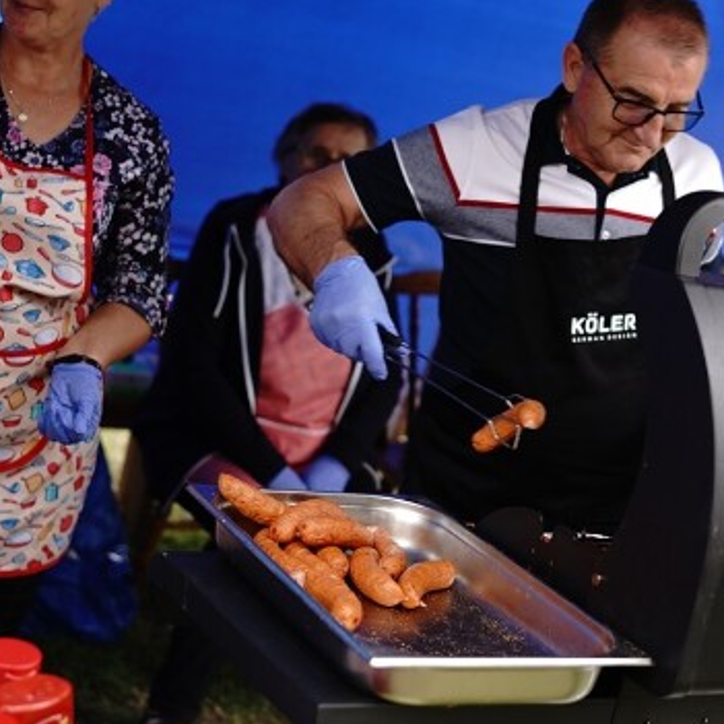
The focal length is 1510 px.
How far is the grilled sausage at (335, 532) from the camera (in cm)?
192.3
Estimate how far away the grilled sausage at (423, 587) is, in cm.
188.4
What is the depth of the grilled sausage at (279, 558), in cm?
182.3
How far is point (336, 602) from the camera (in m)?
1.72
